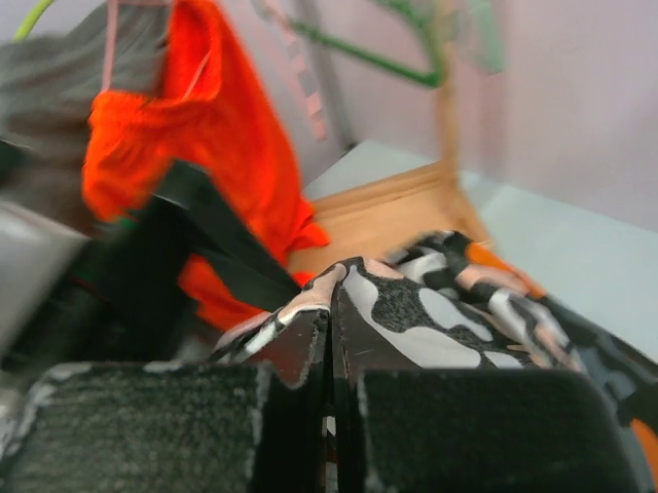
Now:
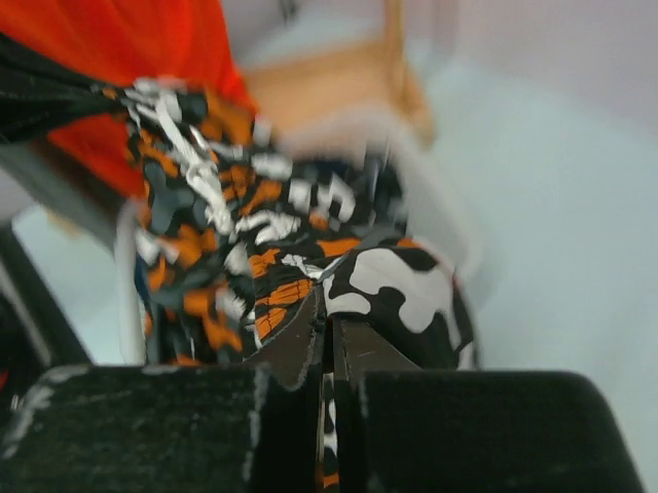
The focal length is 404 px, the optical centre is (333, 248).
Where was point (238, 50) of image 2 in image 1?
[303, 182]
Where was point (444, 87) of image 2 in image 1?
[498, 212]
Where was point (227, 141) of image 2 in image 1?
hidden
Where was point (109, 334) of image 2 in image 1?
hidden
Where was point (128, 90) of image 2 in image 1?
hidden
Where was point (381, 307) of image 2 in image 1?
moved
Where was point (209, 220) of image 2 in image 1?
hidden
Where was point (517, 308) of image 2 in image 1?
hidden
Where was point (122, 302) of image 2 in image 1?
hidden
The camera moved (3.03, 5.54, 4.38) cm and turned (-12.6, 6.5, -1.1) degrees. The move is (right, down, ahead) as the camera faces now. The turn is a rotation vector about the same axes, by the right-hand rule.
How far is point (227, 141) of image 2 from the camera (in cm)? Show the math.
Match in image 1: hidden, so can't triangulate
Estimated depth ≈ 33.6 cm
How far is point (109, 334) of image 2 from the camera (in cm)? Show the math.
Match in image 1: hidden, so can't triangulate
Estimated depth ≈ 52.9 cm
